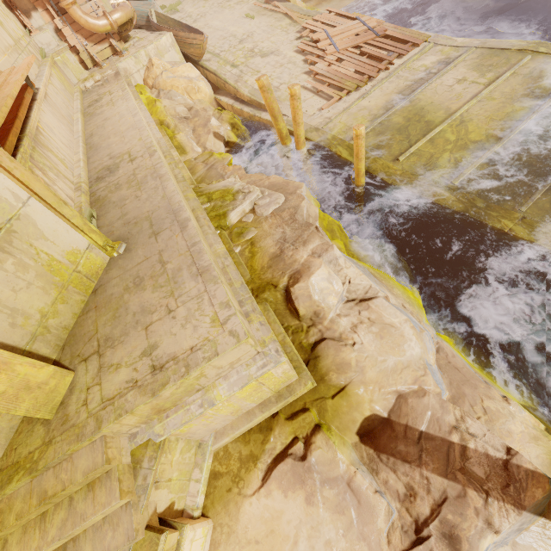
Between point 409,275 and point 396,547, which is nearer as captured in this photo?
point 396,547

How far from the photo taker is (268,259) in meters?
5.06

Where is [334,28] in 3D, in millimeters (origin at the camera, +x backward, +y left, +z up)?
(-11586, -2480, 10373)

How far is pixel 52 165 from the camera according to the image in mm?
5062

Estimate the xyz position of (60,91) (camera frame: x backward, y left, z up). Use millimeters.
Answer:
(-8398, 6548, 5603)

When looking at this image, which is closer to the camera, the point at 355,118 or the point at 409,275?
the point at 409,275

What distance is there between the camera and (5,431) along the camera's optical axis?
282 centimetres

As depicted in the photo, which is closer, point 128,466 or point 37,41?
point 128,466

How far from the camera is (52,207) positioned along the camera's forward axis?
3.43 m

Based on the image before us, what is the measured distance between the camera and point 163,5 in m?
16.5

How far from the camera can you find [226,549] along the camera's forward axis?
3092 millimetres

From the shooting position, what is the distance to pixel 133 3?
48.8 feet

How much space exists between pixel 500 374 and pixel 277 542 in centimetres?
431

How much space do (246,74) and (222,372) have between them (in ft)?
42.9

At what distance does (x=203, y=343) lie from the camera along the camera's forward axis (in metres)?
2.82

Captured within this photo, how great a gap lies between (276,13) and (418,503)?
19.1m

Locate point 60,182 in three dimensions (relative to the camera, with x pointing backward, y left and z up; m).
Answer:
(-4.98, 3.89, 1.67)

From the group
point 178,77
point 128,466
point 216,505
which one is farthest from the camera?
point 178,77

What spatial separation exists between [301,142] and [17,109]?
6769mm

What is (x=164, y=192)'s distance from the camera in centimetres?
469

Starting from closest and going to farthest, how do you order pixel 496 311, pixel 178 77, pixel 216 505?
pixel 216 505 → pixel 496 311 → pixel 178 77

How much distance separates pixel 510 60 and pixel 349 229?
7.49m

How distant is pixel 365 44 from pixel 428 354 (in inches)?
505
